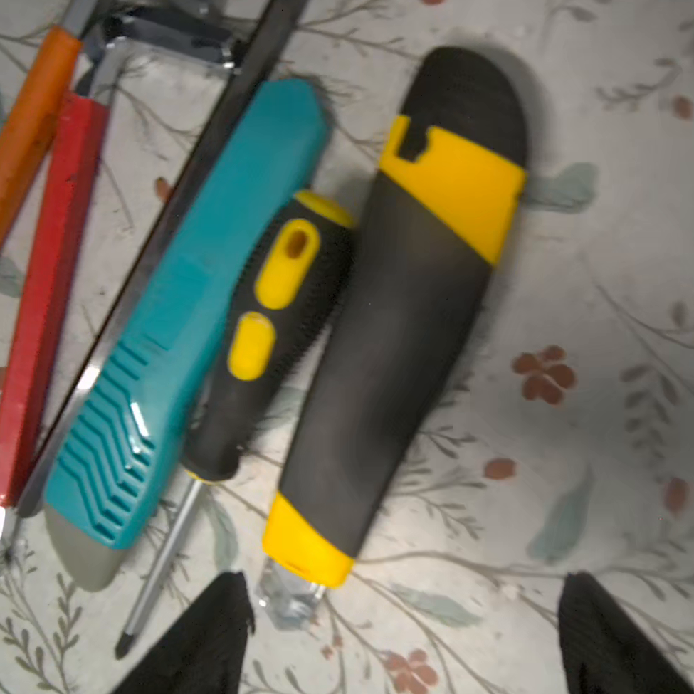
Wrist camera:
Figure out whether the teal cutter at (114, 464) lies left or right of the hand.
left

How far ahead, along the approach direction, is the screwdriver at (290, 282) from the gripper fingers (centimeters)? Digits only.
5.6

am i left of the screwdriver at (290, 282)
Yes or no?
No

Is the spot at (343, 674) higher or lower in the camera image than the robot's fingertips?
Lower

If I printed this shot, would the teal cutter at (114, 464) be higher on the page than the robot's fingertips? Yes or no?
Yes

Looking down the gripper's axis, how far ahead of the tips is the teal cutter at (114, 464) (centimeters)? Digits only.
5.2

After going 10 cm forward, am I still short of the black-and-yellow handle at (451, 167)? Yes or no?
No

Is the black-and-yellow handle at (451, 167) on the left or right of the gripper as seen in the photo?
right

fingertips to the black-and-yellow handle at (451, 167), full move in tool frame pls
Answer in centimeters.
right: 1.3, up: 6.7 and forward: 6.5

